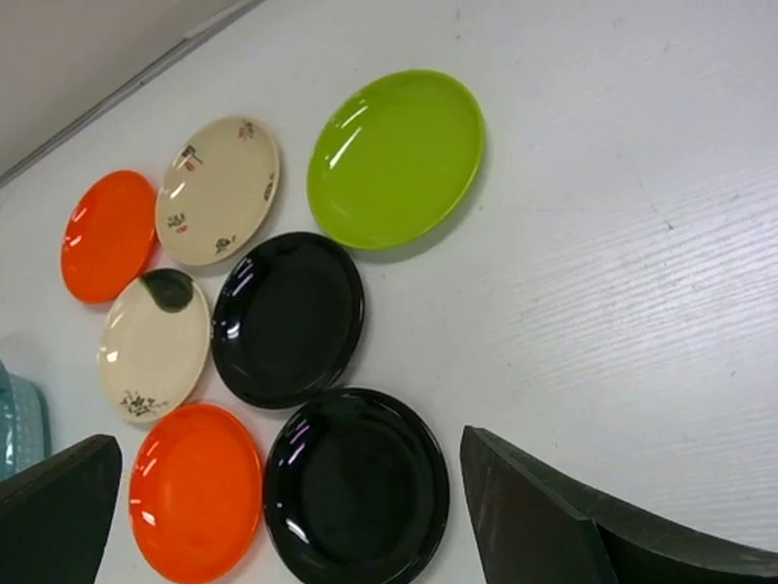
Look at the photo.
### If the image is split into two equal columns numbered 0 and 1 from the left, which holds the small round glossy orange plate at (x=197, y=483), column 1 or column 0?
column 0

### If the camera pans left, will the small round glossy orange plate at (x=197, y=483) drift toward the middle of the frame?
yes

